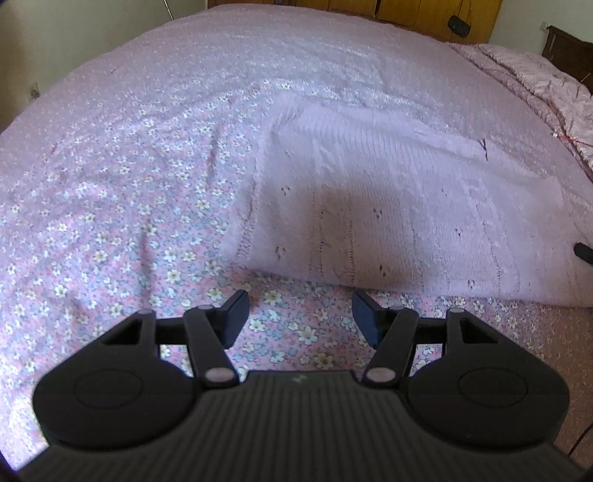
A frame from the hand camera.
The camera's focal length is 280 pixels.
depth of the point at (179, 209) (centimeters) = 22
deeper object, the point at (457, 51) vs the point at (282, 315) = point at (457, 51)
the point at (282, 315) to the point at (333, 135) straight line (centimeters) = 21
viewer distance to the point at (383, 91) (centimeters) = 42
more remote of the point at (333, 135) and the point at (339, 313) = point at (333, 135)
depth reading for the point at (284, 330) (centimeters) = 17
